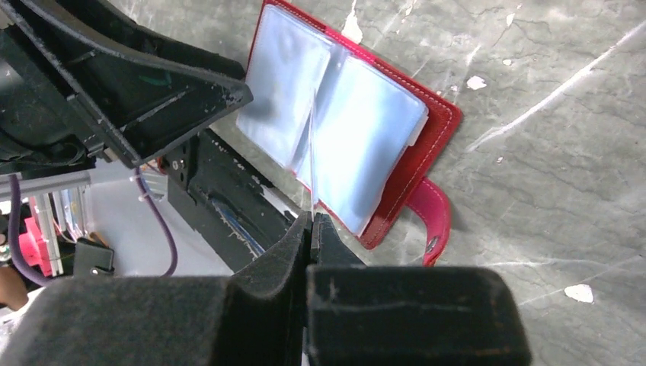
How far apart, point to point, are pixel <542, 339> and pixel <474, 79>, in cm? No need to be exact. 13
I want to know how far pixel <614, 271> is from the camera. Use cm. No need to be exact. 14
What's nearer the camera in this picture, pixel <474, 79> or pixel <129, 240>? pixel <474, 79>
